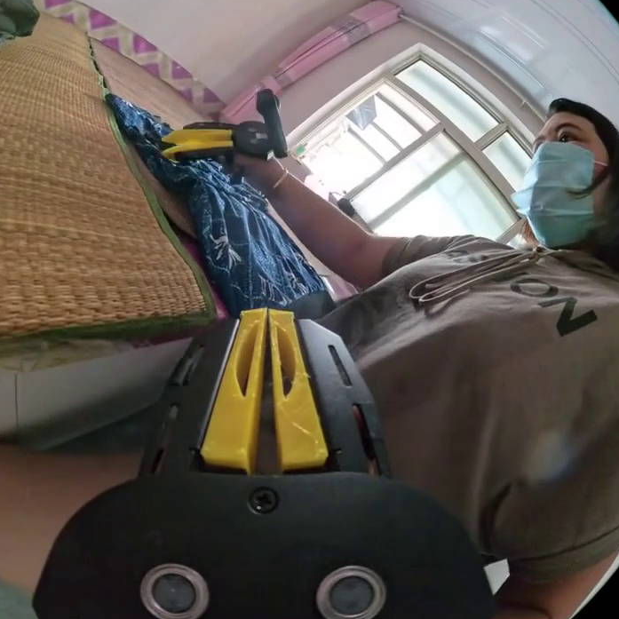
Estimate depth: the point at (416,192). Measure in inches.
93.6 in from the camera.

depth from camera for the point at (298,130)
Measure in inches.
93.2 in or so.

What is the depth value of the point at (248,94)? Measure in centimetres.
Roughly 212.9 cm.

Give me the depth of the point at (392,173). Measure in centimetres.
Roughly 237.8 cm.

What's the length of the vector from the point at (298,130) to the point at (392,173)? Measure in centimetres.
Around 112.2 cm.

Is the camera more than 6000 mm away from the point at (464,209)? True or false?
False.

